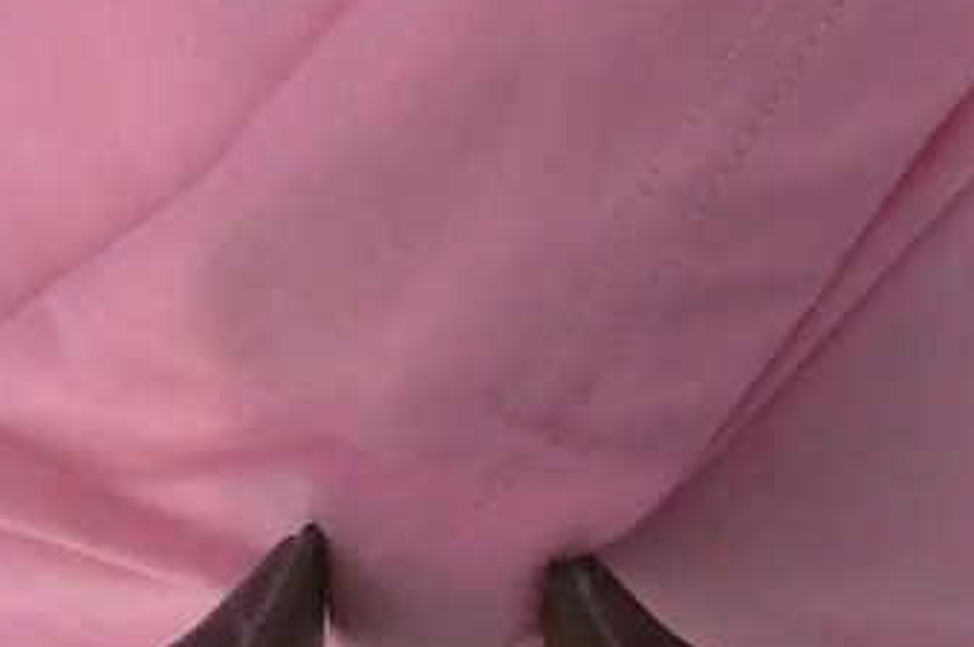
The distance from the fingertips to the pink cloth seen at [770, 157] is 2.6 inches.
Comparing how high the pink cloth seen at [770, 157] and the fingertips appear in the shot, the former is higher.
